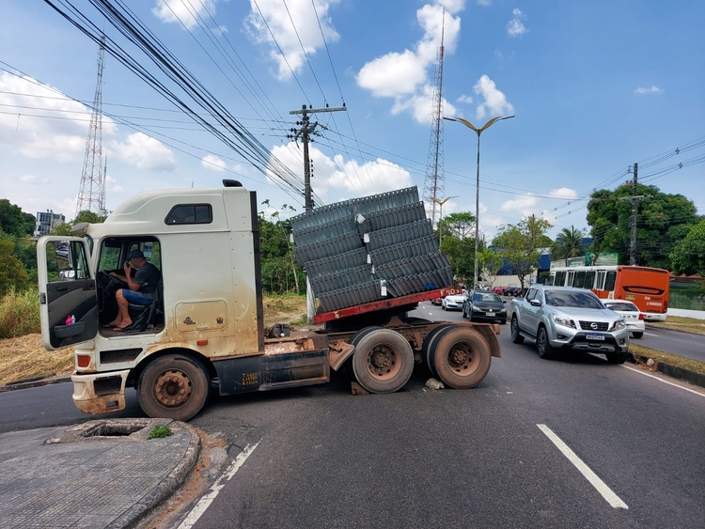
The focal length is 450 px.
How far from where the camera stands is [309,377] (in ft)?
22.8

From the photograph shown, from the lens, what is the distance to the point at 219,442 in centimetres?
541

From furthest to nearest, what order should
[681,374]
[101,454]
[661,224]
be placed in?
[661,224]
[681,374]
[101,454]

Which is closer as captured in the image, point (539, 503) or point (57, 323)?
point (539, 503)

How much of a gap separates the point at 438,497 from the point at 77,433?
455 centimetres

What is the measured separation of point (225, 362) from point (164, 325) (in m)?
0.96

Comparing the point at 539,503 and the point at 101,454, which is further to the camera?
the point at 101,454

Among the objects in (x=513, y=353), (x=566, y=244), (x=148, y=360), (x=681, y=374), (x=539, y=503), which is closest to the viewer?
(x=539, y=503)

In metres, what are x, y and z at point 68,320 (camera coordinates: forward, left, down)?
(5.52, 3.46, 0.69)

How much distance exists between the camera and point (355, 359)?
284 inches

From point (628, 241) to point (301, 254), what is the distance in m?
43.3

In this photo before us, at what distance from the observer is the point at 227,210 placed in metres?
6.32

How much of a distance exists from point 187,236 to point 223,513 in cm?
365

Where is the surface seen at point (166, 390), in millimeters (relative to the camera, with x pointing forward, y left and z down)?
(6180, 2532, 1718)

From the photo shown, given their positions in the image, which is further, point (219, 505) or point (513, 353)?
point (513, 353)

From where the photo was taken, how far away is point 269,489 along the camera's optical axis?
4.12m

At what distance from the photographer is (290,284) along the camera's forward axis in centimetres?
3572

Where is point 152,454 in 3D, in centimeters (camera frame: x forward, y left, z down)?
(475, 209, 199)

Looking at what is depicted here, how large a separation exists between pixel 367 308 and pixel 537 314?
6.10m

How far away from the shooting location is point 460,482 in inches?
163

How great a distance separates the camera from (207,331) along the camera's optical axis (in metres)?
6.25

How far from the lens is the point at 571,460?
15.1 ft

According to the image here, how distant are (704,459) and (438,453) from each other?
275cm
